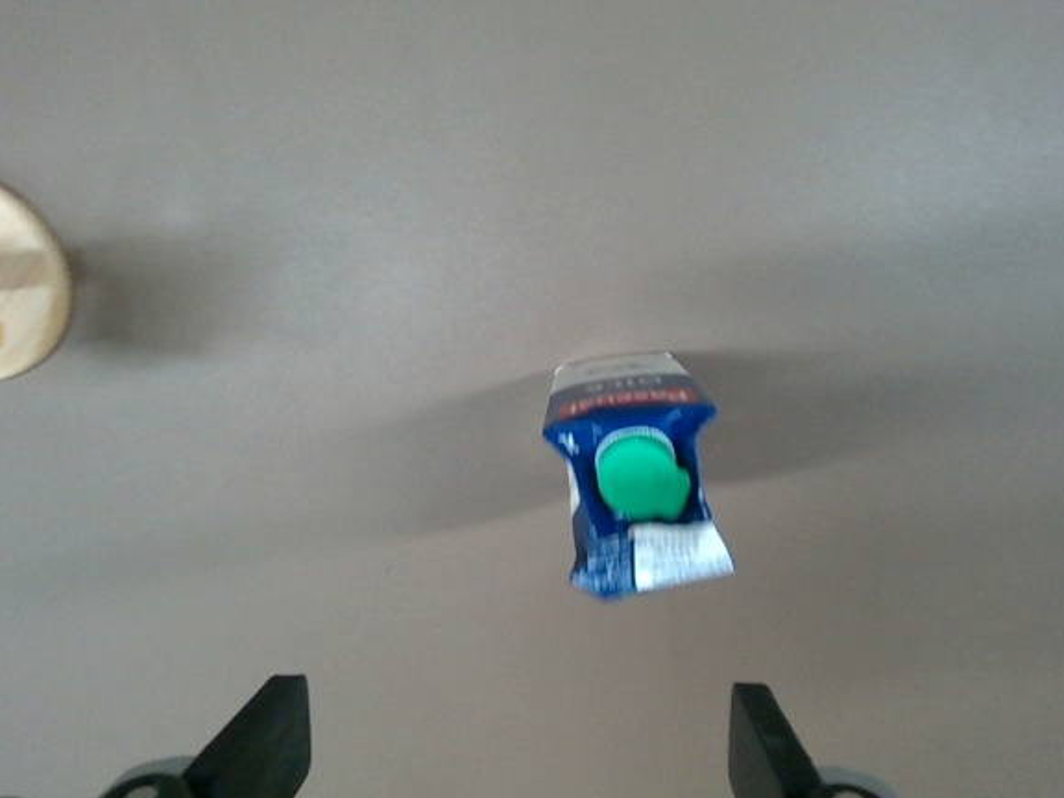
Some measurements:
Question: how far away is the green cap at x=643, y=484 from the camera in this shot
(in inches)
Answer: roughly 10.8 in

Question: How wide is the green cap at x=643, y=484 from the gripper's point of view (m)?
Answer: roughly 0.035 m

